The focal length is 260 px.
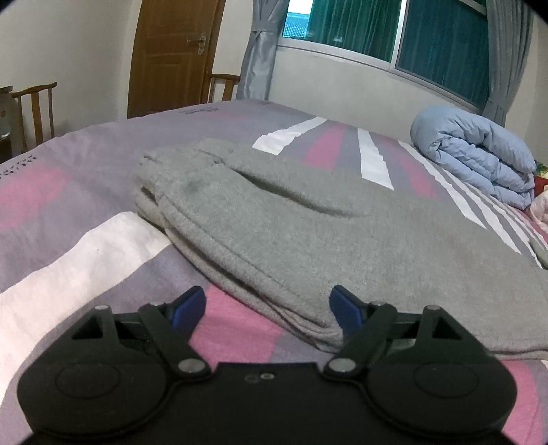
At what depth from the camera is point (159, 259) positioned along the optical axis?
0.512 ft

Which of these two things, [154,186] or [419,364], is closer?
[419,364]

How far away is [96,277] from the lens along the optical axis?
13.0 centimetres

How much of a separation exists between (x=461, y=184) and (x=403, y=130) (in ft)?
3.510

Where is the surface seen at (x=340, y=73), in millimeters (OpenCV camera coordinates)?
(469, -1036, 1378)

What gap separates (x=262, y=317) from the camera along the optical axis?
0.440ft

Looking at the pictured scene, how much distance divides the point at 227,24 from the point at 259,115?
127.3 cm

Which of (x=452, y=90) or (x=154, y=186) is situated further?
(x=452, y=90)

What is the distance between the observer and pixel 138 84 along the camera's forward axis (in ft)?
5.513

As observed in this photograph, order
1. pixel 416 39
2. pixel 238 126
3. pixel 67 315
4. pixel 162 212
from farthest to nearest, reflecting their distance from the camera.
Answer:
pixel 416 39, pixel 238 126, pixel 162 212, pixel 67 315

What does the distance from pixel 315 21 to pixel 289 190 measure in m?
1.748

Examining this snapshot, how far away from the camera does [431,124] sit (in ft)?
2.383

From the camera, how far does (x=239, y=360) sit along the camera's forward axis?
108 mm

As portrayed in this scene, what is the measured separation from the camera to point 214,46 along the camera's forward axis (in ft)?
4.707

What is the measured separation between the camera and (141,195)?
0.629 ft

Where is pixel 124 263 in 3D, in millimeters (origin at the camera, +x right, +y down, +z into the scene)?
(-94, 21, 146)

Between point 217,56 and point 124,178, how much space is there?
1.731 metres

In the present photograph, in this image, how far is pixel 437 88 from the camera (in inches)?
48.45

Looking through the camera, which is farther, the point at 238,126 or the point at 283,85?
the point at 283,85

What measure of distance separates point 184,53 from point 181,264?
1.974 m

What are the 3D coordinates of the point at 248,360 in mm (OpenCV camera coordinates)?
(-10, 61, 109)

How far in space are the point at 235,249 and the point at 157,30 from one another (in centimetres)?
221.9

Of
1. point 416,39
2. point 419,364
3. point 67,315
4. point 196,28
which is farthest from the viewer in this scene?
point 196,28
